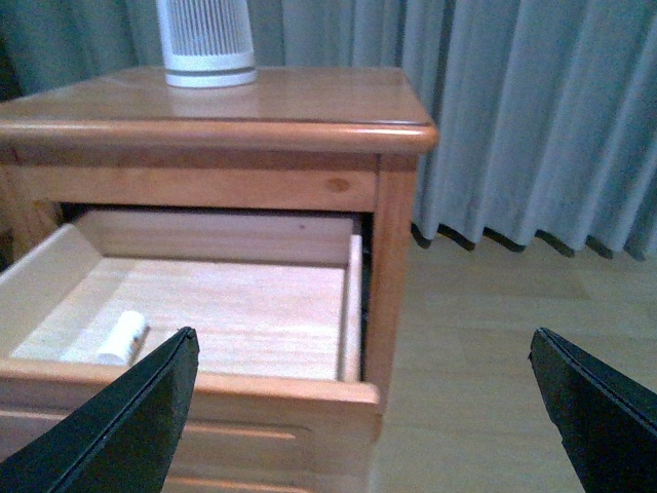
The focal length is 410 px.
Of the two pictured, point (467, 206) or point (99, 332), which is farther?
point (467, 206)

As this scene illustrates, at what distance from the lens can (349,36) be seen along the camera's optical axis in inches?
35.35

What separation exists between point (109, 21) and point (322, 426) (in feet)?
3.244

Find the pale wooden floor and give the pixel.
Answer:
(493, 390)

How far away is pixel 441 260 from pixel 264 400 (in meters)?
0.965

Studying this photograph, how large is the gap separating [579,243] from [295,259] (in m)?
0.985

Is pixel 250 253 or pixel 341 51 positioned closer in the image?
pixel 250 253

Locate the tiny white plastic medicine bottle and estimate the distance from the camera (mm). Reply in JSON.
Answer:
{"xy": [124, 337], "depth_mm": 361}

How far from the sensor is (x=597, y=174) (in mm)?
1028

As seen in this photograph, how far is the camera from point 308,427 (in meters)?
0.266

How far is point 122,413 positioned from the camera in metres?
0.071

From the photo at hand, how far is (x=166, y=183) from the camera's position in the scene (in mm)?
448

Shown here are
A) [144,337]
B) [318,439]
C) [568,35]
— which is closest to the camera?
[318,439]

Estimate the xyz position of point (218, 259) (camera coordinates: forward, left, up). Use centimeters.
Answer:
(50.0, 13.5, -1.0)

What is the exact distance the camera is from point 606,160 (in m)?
1.005

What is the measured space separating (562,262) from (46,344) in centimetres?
118.9

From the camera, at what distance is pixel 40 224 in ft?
1.587

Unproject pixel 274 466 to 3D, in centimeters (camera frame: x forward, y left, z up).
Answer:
(29.2, 3.9, -15.5)

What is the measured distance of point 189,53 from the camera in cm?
54.2
